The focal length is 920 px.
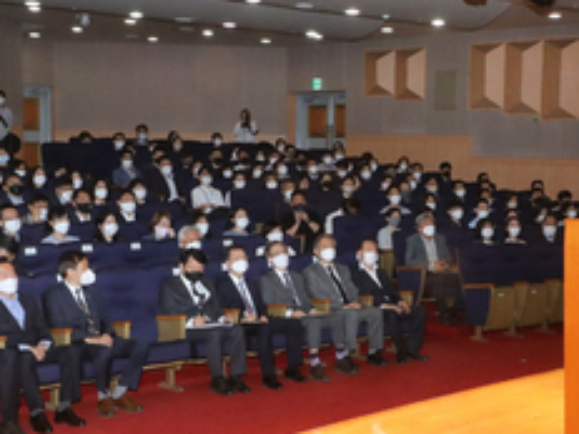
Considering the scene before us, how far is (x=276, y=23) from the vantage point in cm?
1653

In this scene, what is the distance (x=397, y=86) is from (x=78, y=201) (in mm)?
10407

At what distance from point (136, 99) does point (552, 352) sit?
15.0m

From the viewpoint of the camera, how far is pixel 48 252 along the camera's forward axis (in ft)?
24.6

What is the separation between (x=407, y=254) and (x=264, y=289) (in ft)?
8.04

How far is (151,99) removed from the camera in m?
21.5

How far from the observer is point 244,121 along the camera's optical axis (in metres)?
19.2

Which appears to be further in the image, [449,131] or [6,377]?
[449,131]

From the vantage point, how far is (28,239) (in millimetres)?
8525

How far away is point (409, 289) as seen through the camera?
875 centimetres

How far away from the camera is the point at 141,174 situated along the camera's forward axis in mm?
13809

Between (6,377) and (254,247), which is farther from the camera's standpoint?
(254,247)

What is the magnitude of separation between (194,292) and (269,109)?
1487 cm

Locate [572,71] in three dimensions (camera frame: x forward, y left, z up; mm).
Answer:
(15503, -4950, 2546)

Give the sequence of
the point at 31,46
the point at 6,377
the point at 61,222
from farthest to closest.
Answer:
1. the point at 31,46
2. the point at 61,222
3. the point at 6,377

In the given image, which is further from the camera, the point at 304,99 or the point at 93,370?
the point at 304,99

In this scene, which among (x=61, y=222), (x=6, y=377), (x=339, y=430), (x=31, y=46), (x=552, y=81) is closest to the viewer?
(x=339, y=430)

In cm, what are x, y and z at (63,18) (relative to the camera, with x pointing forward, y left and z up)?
(1699, 388, 350)

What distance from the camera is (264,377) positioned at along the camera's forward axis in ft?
22.9

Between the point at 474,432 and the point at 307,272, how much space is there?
11.5 ft

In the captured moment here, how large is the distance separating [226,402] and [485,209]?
5883mm

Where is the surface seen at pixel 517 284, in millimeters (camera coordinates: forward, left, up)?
(8782, -2231, -663)

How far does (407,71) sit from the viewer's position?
18.8 m
